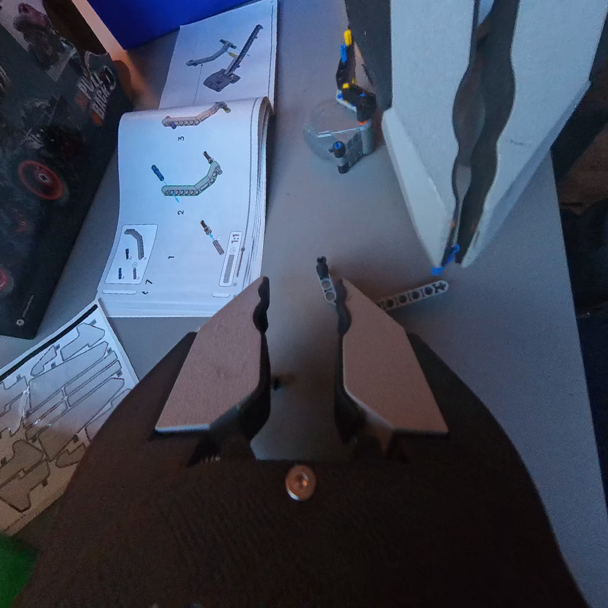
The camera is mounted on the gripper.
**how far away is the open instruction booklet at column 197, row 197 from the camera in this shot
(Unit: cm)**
21

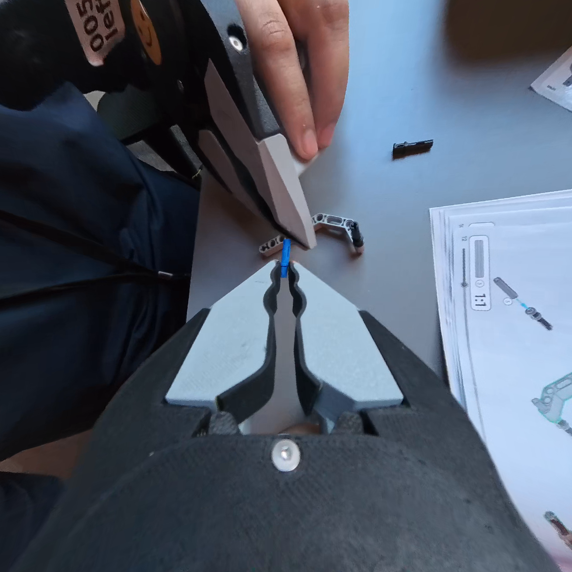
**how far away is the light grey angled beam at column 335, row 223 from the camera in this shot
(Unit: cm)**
18

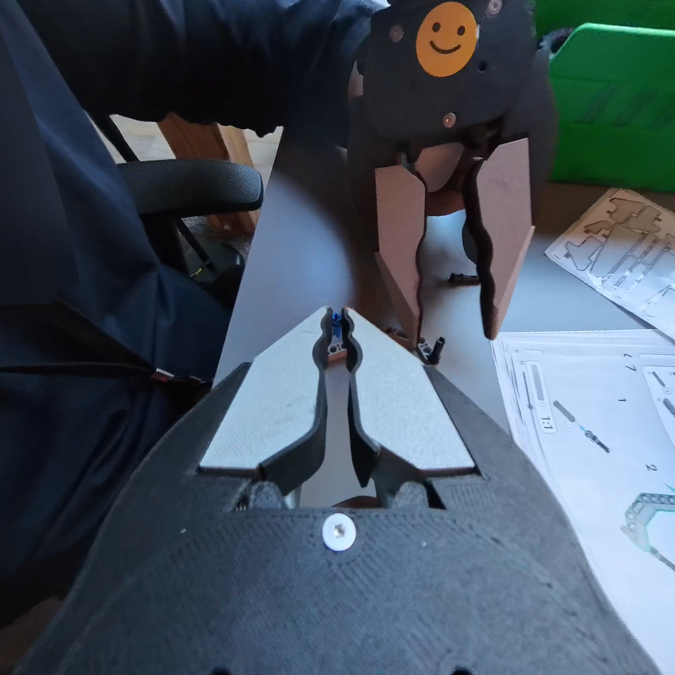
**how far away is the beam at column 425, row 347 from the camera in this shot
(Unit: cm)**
19

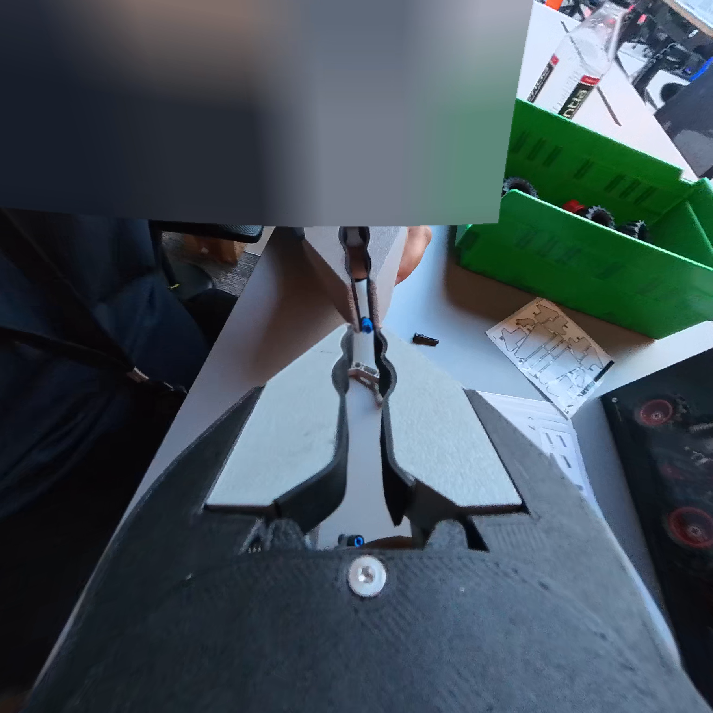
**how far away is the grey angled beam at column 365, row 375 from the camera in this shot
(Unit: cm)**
26

